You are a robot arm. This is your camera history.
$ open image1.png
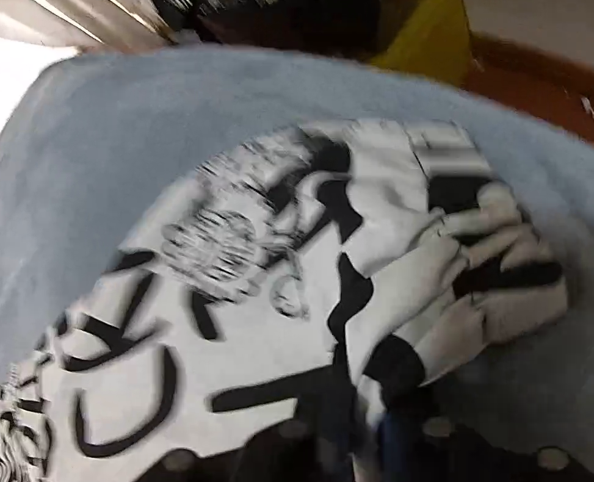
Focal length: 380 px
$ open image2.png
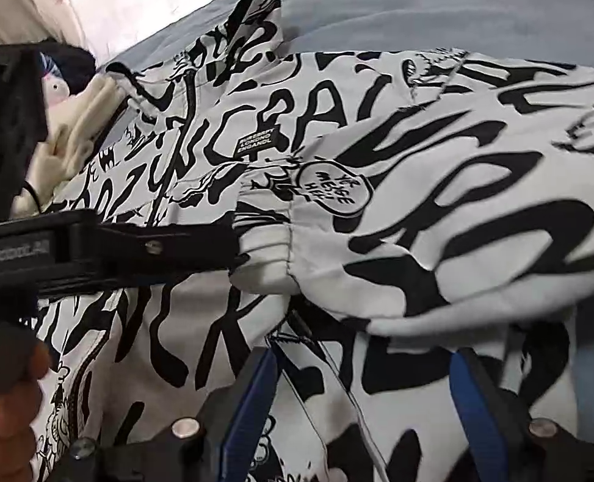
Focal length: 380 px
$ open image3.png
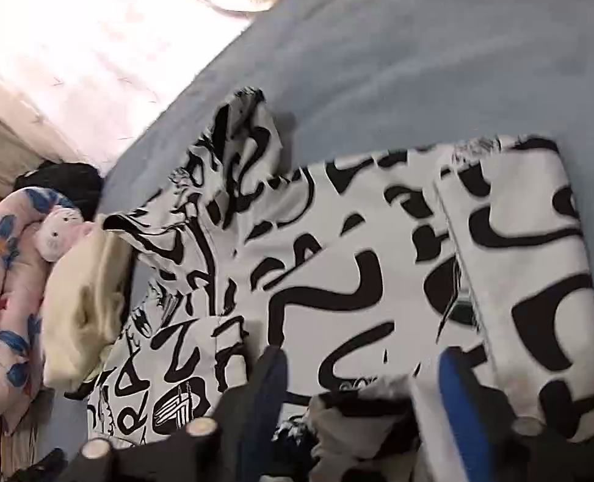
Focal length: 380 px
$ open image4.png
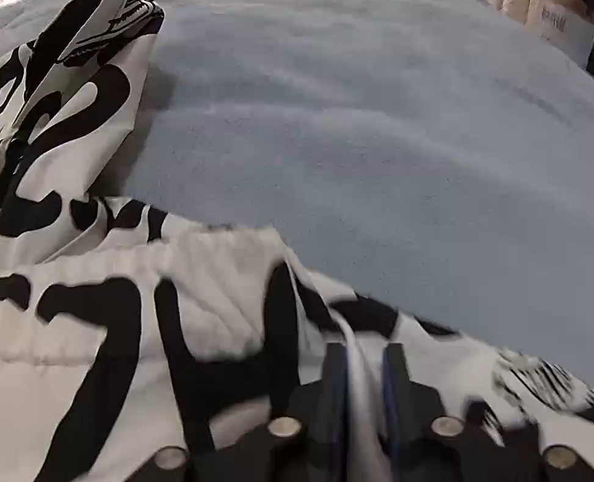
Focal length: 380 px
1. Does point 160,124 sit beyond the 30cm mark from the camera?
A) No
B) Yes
A) No
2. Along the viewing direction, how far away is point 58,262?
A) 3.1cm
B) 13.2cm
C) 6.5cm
B) 13.2cm
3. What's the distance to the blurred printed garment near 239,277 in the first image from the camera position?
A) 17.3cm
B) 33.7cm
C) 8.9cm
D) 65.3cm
A) 17.3cm
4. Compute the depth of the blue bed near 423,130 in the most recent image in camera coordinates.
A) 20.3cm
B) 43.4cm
A) 20.3cm
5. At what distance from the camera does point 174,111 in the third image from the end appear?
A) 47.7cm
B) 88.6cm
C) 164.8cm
A) 47.7cm
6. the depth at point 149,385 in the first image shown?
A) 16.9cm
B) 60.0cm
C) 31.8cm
A) 16.9cm
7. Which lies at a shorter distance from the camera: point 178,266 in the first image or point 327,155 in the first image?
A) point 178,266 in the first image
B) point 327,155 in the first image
B) point 327,155 in the first image
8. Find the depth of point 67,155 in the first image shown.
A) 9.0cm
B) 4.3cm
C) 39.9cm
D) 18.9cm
C) 39.9cm
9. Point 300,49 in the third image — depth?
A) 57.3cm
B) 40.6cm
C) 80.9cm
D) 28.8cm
A) 57.3cm
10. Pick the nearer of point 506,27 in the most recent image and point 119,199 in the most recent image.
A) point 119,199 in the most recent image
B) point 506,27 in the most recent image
A) point 119,199 in the most recent image
